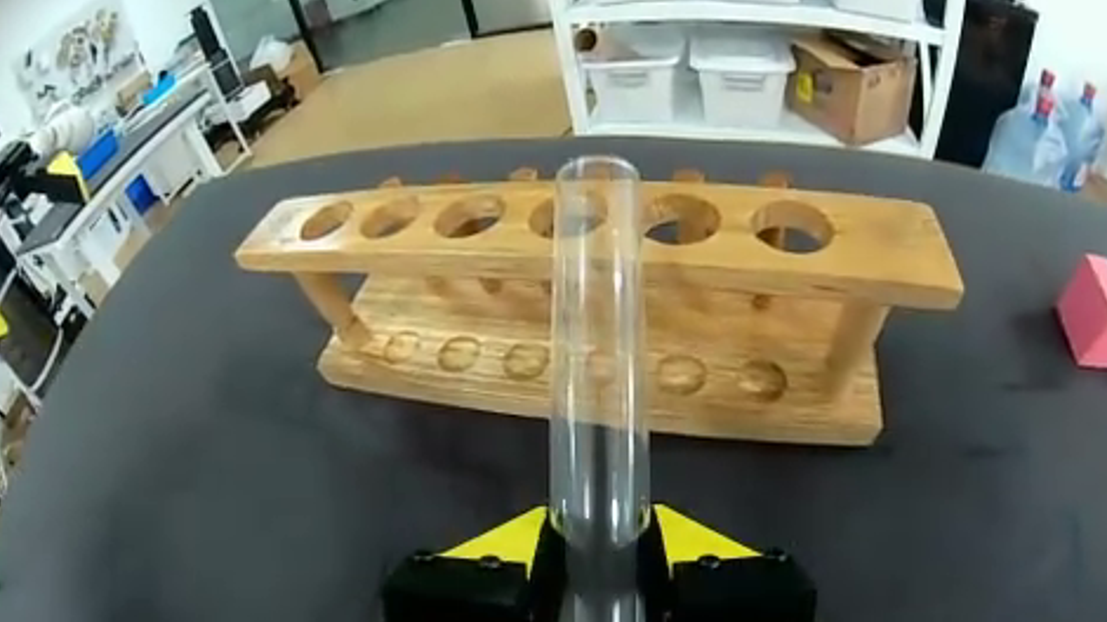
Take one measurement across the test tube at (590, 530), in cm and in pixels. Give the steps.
True size ≈ 1.8 cm
Endpoints: (554, 530), (644, 530)
Apparent size = 644 - 554 = 90 px
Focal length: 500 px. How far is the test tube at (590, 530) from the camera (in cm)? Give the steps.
Depth = focal length × true size / apparent size = 500 × 1.8 / 90 = 10.0 cm
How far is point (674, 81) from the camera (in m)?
1.370
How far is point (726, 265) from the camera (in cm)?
11.3
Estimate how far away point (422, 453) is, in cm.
18.5
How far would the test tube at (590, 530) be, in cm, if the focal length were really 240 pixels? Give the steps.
Depth = focal length × true size / apparent size = 240 × 1.8 / 90 = 4.8 cm
